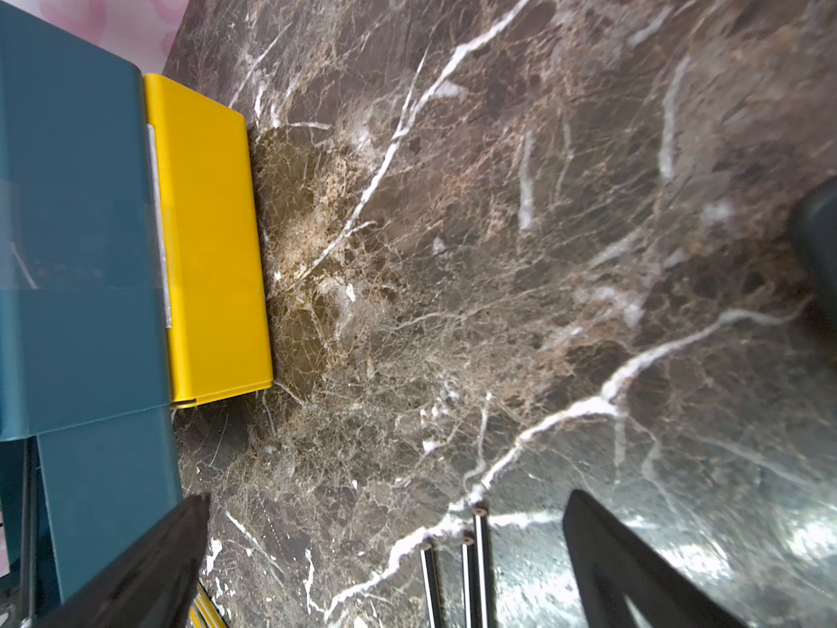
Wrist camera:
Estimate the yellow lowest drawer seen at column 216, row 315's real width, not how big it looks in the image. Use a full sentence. The span of the yellow lowest drawer seen at column 216, row 315 from edge to edge is 6.9 cm.
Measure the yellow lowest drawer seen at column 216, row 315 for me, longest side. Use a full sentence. Along its longest axis, the yellow lowest drawer seen at column 216, row 315 measures 20.4 cm.
